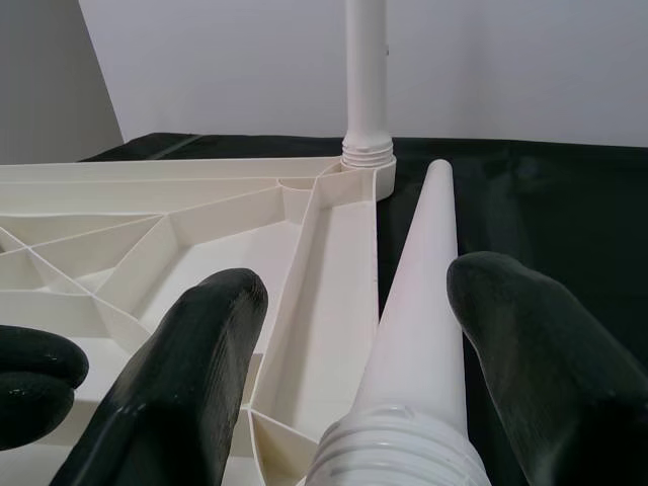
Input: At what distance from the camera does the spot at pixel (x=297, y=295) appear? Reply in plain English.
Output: The z-distance from the camera to the spot at pixel (x=297, y=295) is 258 mm.
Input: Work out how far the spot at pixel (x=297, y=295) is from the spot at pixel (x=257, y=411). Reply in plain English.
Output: distance from the spot at pixel (x=297, y=295) to the spot at pixel (x=257, y=411) is roughly 109 mm
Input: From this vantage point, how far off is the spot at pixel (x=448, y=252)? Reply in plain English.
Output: From the lens, the spot at pixel (x=448, y=252) is about 232 mm away.
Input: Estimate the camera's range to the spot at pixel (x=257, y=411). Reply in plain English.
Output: In camera coordinates, the spot at pixel (x=257, y=411) has a depth of 153 mm.
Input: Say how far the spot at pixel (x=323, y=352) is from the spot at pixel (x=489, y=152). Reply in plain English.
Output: The real-world distance between the spot at pixel (x=323, y=352) and the spot at pixel (x=489, y=152) is approximately 360 mm.
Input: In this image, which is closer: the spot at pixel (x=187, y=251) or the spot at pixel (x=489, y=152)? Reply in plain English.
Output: Between the spot at pixel (x=489, y=152) and the spot at pixel (x=187, y=251), the nearer to the camera turns out to be the spot at pixel (x=187, y=251).
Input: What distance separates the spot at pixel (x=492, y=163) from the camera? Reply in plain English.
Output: The range from the camera to the spot at pixel (x=492, y=163) is 452 mm.
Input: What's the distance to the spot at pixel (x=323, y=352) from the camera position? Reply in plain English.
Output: The estimated depth of the spot at pixel (x=323, y=352) from the camera is 220 mm.
